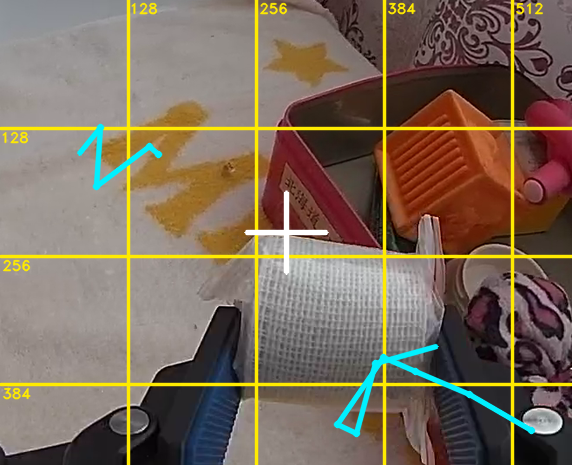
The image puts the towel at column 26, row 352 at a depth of 21 cm.
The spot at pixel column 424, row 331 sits 10 cm from the camera.
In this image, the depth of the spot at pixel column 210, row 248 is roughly 26 cm.
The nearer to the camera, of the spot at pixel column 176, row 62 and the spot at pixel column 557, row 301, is the spot at pixel column 557, row 301.
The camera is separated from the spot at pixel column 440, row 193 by 23 cm.
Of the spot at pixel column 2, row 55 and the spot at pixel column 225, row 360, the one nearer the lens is the spot at pixel column 225, row 360.
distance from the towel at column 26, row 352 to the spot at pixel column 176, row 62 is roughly 21 cm
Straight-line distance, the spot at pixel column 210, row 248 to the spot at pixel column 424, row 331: 17 cm.
